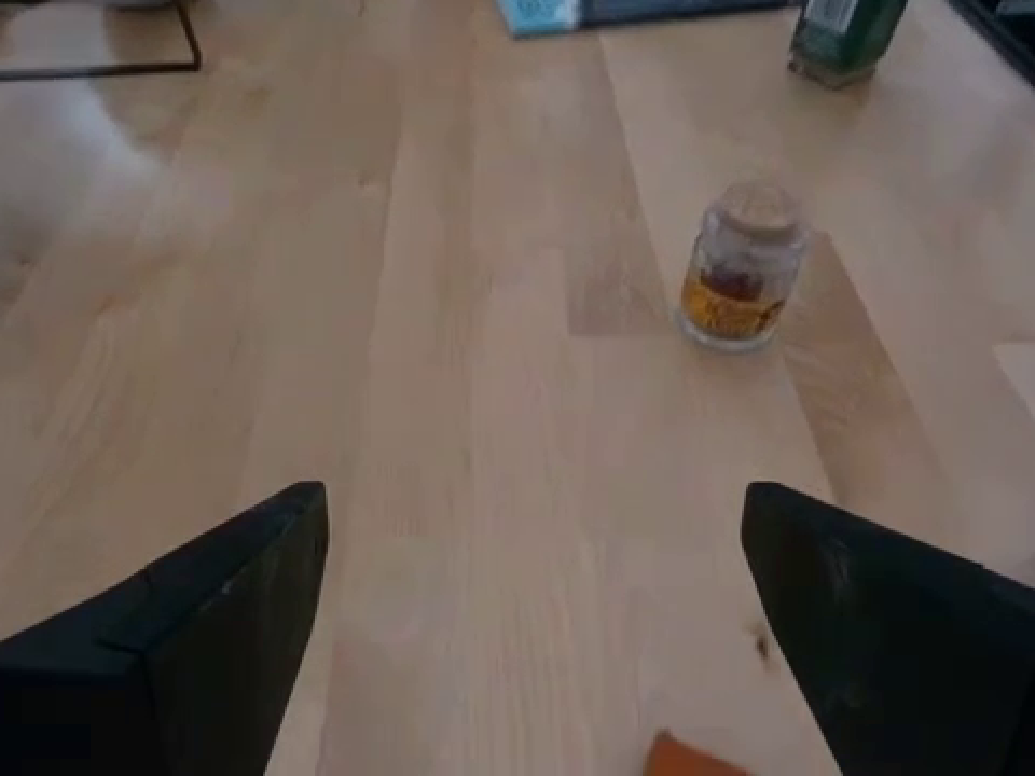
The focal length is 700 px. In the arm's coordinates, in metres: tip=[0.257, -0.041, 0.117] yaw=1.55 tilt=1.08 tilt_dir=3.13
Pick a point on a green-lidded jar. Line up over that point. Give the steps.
Green-lidded jar: at (822, 44)
Going straight down, the gripper lands at: (516, 738)
Offset right in the picture ≈ 0.193 m
Offset up in the picture ≈ 0.371 m
Picture right, in the arm's axes = (cos(yaw), sin(yaw)) = (cos(1.55), sin(1.55)) = (0.021, 1.000)
Picture up, in the arm's axes = (-sin(yaw), cos(yaw)) = (-1.000, 0.021)
Move = offset right × picture right + offset up × picture up = 0.193 × (0.021, 1.000) + 0.371 × (-1.000, 0.021) = (-0.367, 0.201) m
Target = tip + move = (0.257, -0.041) + (-0.367, 0.201) = (-0.110, 0.160) m
Length of the move = √((-0.367)² + 0.201²) = 0.418 m
Lined up before moving (within 0.02 m)? 0.418 ≥ 0.02, so no
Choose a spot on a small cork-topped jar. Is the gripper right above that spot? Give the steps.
Small cork-topped jar: at (755, 236)
Going straight down, the gripper lands at: (516, 738)
Offset right in the picture ≈ 0.089 m
Offset up in the picture ≈ 0.150 m
Picture right, in the arm's axes = (cos(yaw), sin(yaw)) = (cos(1.55), sin(1.55)) = (0.021, 1.000)
Picture up, in the arm's axes = (-sin(yaw), cos(yaw)) = (-1.000, 0.021)
Move = offset right × picture right + offset up × picture up = 0.089 × (0.021, 1.000) + 0.150 × (-1.000, 0.021) = (-0.148, 0.092) m
Target = tip + move = (0.257, -0.041) + (-0.148, 0.092) = (0.109, 0.051) m
Length of the move = √((-0.148)² + 0.092²) = 0.174 m
Lined up (within 0.02 m)? 0.174 ≥ 0.02, so no
